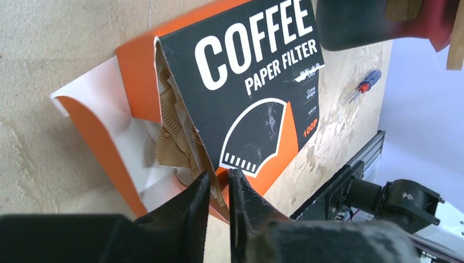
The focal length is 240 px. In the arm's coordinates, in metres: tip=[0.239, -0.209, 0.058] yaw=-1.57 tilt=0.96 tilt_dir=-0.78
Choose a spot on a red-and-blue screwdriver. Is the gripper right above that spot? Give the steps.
Red-and-blue screwdriver: at (371, 79)
Spot straight below the gripper: (179, 154)
Offset right in the picture ≈ 0.430 m
Offset up in the picture ≈ 0.063 m
Picture right, in the arm's axes = (cos(yaw), sin(yaw)) = (cos(-1.57), sin(-1.57)) = (0.001, -1.000)
Picture up, in the arm's axes = (-sin(yaw), cos(yaw)) = (1.000, 0.001)
Move = offset right * picture right + offset up * picture up = 0.430 * (0.001, -1.000) + 0.063 * (1.000, 0.001) = (0.063, -0.430) m
Goal = tip + move = (0.239, -0.209) + (0.063, -0.430) = (0.302, -0.639) m
Length of the move = sqrt(0.063^2 + (-0.430)^2) = 0.435 m
Lined up (within 0.02 m)? 0.435 >= 0.02, so no
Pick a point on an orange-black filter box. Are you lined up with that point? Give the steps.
Orange-black filter box: at (234, 55)
Spot straight below the gripper: (179, 154)
Offset right in the picture ≈ 0.002 m
Offset up in the picture ≈ 0.070 m
Picture right, in the arm's axes = (cos(yaw), sin(yaw)) = (cos(-1.57), sin(-1.57)) = (0.001, -1.000)
Picture up, in the arm's axes = (-sin(yaw), cos(yaw)) = (1.000, 0.001)
Move = offset right * picture right + offset up * picture up = 0.002 * (0.001, -1.000) + 0.070 * (1.000, 0.001) = (0.070, -0.002) m
Goal = tip + move = (0.239, -0.209) + (0.070, -0.002) = (0.309, -0.211) m
Length of the move = sqrt(0.070^2 + (-0.002)^2) = 0.070 m
Lined up (within 0.02 m)? 0.070 >= 0.02, so no
